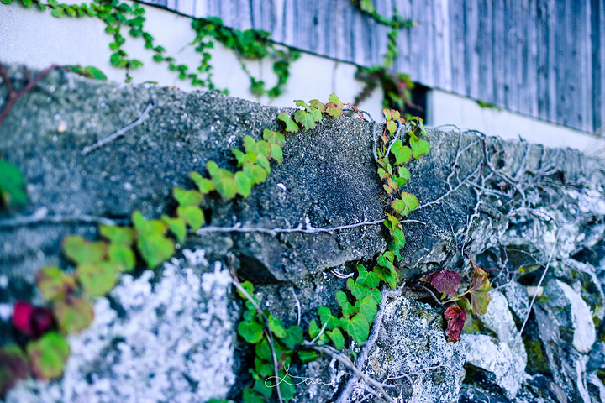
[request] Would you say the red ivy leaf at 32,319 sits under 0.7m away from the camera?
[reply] yes
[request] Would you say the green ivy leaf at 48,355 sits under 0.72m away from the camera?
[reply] yes
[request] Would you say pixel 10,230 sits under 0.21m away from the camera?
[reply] no
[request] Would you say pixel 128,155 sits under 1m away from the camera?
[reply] yes
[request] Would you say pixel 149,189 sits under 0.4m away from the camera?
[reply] no
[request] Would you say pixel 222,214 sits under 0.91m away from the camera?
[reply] yes
